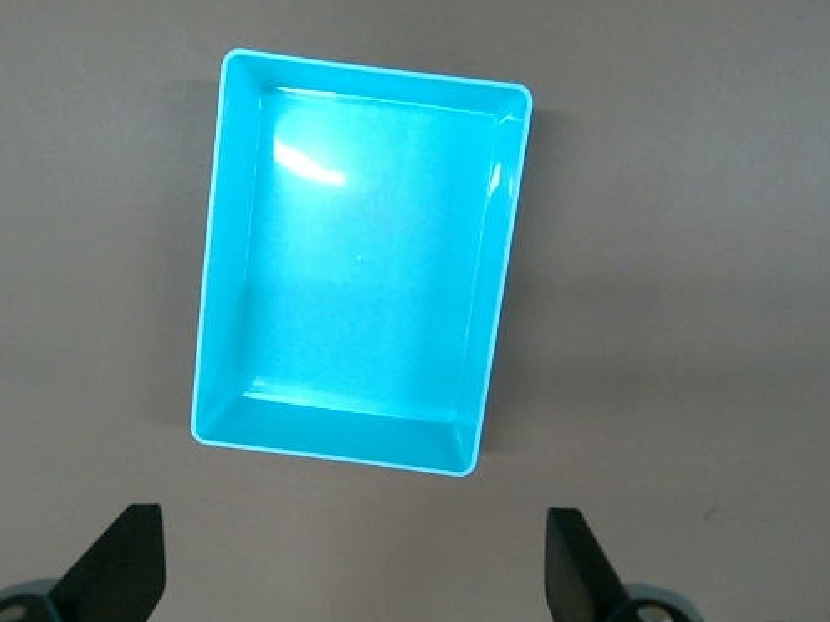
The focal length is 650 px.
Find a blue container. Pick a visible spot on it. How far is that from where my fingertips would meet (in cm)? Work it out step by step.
Where the fingertips would meet: pixel (354, 544), depth ≈ 16.4 cm
Blue container: pixel (365, 183), depth ≈ 60.4 cm
Forward = object depth - fingertip depth = 60.4 - 16.4 = 44.0 cm
Right of the fingertips ≈ -1.7 cm
Down from the fingertips ≈ -17.1 cm
Distance = √(forward² + right² + down²) = √(44.0² + (-1.7)² + (-17.1)²) = 47.2 cm
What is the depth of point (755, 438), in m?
0.643
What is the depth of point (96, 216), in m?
0.610
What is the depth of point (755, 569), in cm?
66.5
